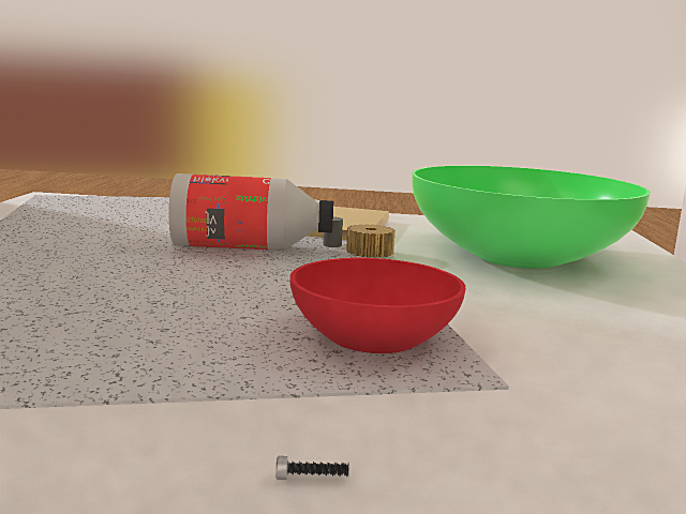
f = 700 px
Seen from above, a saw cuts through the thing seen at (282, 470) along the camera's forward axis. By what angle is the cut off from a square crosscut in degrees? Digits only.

2

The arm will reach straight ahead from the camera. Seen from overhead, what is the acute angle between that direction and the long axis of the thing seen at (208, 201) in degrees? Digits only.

88

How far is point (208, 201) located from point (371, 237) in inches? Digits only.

5.9

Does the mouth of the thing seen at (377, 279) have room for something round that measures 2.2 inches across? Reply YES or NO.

YES

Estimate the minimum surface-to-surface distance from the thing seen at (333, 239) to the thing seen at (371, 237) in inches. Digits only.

0.4

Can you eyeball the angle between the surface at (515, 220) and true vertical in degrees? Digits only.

20

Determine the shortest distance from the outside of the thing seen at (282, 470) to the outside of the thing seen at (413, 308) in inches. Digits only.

4.4

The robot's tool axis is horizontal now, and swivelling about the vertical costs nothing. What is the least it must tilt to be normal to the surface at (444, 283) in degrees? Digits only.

13

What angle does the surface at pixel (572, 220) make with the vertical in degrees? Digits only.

15

